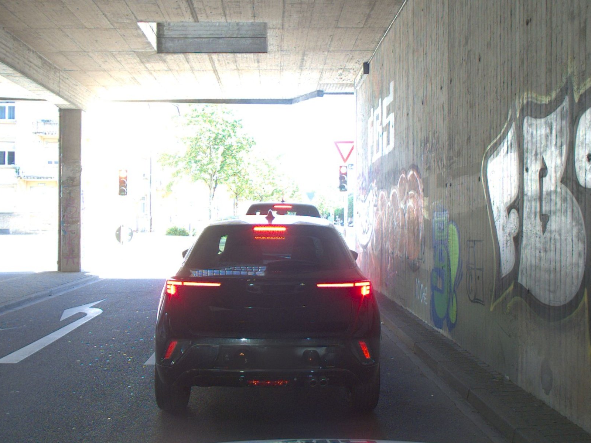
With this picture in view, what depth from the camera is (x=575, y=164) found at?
441cm

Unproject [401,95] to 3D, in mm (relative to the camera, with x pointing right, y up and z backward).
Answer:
(1839, 2081, -10332)

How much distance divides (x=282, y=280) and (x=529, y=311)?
2341 millimetres

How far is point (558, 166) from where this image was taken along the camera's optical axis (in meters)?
4.68

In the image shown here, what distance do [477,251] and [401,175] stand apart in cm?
400

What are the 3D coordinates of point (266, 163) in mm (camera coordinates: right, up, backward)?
(-3872, 7232, -78441)

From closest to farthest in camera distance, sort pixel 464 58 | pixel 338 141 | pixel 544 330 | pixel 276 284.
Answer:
pixel 276 284 → pixel 544 330 → pixel 464 58 → pixel 338 141

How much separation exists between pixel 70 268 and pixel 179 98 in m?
5.46

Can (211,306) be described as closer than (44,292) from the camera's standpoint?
Yes

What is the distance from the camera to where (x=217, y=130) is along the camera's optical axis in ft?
184

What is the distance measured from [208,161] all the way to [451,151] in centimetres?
4984

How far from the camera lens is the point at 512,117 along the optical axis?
220 inches

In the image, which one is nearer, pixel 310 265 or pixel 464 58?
pixel 310 265

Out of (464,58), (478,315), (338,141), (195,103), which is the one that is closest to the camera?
(478,315)

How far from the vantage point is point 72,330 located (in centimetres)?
813

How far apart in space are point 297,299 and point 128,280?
1132cm

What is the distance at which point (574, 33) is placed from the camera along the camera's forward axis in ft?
14.5

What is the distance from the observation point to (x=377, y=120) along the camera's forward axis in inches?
499

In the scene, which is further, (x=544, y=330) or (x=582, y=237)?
(x=544, y=330)

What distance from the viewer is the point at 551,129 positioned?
478 cm

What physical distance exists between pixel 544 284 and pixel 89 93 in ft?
45.8

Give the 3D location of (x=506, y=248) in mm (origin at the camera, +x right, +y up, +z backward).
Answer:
(2064, -254, -5817)

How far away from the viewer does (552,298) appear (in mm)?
4766
